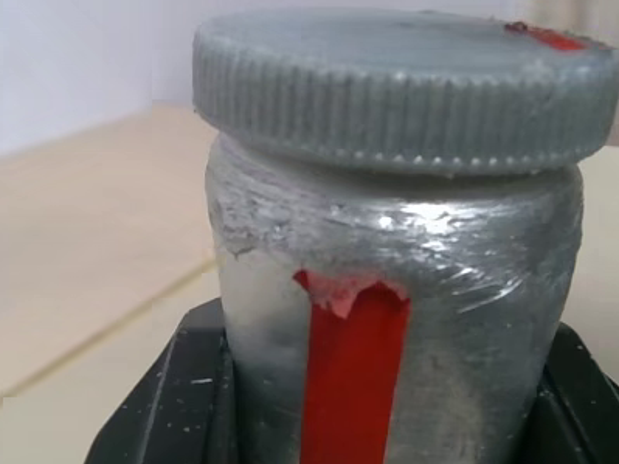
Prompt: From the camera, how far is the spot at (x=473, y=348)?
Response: approx. 6.1 centimeters

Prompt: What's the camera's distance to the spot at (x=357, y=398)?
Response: approx. 6.0 centimeters

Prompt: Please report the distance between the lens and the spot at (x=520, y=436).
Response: approx. 7.0 centimeters

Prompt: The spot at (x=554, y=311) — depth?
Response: approx. 6.6 centimeters

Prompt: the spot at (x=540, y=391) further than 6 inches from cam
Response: no

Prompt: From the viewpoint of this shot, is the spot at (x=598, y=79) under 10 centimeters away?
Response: yes

